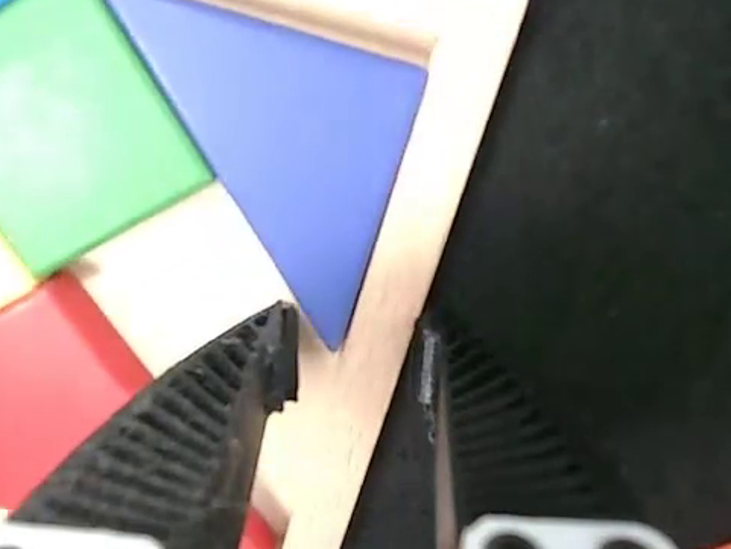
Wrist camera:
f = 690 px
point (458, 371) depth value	0.110 m
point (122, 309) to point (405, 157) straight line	0.062 m
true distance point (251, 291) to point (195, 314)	0.012 m
